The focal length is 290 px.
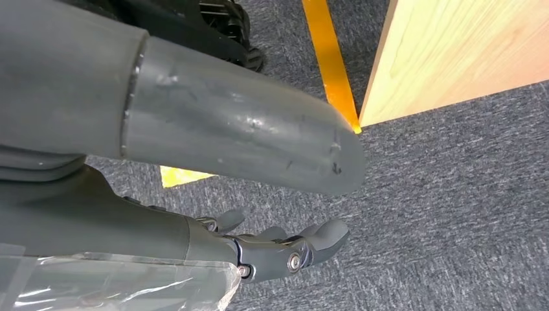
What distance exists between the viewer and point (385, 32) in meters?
0.336

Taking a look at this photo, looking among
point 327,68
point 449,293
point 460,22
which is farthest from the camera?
point 327,68

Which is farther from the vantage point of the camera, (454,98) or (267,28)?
(267,28)

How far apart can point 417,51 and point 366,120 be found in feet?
0.951

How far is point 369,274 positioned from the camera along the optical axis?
0.645 metres

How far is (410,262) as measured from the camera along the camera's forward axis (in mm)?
632

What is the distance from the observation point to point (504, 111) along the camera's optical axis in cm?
64.5

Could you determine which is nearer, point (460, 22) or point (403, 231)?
point (460, 22)

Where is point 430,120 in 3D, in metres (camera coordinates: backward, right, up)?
(-0.675, 0.365, 0.078)

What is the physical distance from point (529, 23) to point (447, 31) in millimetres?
125

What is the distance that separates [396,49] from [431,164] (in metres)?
0.387

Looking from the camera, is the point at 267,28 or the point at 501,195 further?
the point at 267,28

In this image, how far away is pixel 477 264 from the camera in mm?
605

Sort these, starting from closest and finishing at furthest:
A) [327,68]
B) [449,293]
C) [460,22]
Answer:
1. [460,22]
2. [449,293]
3. [327,68]

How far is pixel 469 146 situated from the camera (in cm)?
64.8

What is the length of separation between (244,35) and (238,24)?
1.3 cm

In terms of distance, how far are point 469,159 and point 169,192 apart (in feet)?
2.418

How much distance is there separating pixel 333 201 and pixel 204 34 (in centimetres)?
51.1

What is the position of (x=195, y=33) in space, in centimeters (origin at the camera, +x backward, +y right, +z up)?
(-27.6, -7.6, 11.5)

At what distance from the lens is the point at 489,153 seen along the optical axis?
63.7 centimetres

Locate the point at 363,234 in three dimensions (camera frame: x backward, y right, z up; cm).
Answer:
(-66.2, 20.3, -18.5)

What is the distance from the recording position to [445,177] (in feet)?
2.124

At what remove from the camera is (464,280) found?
605 millimetres
